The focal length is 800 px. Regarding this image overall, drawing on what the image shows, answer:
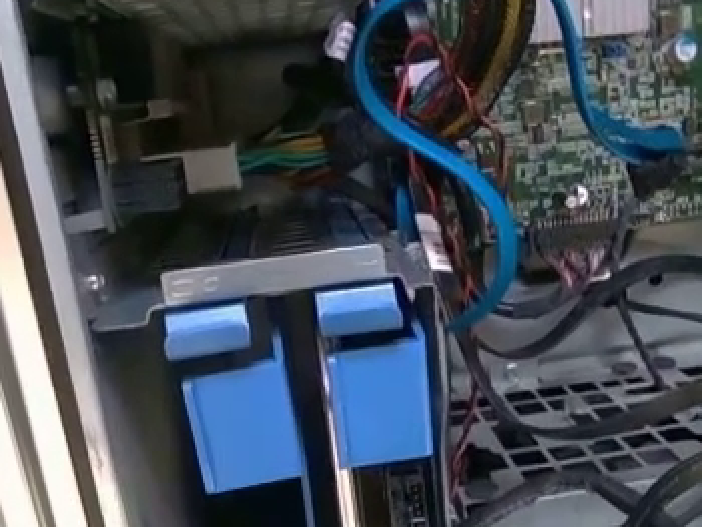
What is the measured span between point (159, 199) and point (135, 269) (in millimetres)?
16

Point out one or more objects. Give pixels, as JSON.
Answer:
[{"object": "blue cable", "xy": [478, 189]}]

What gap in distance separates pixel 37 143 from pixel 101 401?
0.158 ft

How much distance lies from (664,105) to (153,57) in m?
0.20

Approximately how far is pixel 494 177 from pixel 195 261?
0.520 feet

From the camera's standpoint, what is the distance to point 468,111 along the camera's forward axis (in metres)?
0.23

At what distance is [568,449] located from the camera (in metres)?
0.26

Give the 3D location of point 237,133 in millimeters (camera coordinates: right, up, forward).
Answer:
(-40, 45, 284)

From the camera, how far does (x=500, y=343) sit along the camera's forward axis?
0.32 metres

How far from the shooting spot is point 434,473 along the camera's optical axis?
0.17 meters

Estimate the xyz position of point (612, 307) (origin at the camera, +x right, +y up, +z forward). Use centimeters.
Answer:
(10.6, -1.8, 32.1)

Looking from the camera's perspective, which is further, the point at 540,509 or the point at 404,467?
the point at 540,509

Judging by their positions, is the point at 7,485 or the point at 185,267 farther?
the point at 7,485

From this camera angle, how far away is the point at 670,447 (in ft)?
0.85

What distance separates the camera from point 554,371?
324mm

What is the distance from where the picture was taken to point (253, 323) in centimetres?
16.1

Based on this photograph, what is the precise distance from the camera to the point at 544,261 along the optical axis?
11.89 inches

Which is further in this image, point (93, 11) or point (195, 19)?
point (195, 19)
